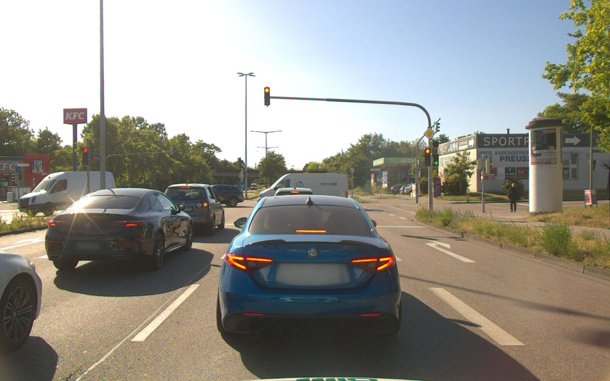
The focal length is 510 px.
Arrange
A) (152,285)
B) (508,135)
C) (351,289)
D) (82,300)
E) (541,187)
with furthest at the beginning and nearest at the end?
1. (508,135)
2. (541,187)
3. (152,285)
4. (82,300)
5. (351,289)

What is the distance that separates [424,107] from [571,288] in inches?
690

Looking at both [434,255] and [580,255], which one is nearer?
[580,255]

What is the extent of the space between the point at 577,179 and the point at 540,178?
38.3 m

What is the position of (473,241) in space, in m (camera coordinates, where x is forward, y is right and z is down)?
(15.39, 4.90, 1.55)

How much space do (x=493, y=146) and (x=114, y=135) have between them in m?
49.5

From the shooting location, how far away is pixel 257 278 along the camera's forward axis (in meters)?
4.58

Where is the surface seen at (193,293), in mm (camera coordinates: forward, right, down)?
(7361, -1666, 1446)

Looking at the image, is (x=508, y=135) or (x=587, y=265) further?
(x=508, y=135)

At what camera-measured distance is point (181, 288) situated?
25.2ft

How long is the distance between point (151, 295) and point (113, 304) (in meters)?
0.71

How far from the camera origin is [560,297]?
295 inches

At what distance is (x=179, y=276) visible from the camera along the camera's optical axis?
873cm

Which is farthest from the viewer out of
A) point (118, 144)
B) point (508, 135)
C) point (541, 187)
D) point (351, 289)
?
point (118, 144)

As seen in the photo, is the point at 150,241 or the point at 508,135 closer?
the point at 150,241

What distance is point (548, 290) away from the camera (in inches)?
312

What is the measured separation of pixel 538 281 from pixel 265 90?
17.6 m

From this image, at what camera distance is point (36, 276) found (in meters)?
5.04

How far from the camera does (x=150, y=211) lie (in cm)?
946

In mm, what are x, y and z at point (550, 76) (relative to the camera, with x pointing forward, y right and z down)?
(25647, 12004, -5267)

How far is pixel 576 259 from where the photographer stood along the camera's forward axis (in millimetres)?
10481

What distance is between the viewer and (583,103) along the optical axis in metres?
17.9

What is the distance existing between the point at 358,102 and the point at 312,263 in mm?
20865
